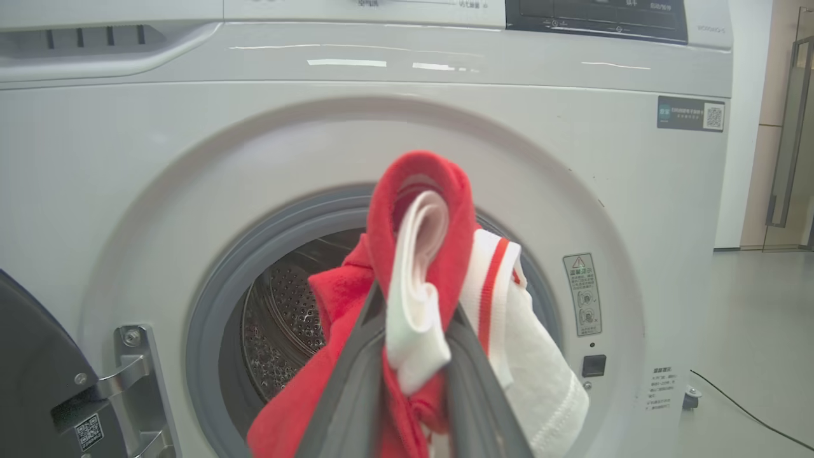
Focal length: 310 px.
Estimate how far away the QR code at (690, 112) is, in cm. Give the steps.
Physical span ≈ 2.3 cm
Opposite edges: (689, 130), (692, 97)
Span in pixels = √((692 - 689)² + (130 - 97)²) = 33 px
Depth = focal length × physical span / span in pixels = 310 × 2.3 / 33 = 21.6 cm
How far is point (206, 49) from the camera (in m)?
0.16
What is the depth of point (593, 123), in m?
0.21
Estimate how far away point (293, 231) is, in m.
0.20
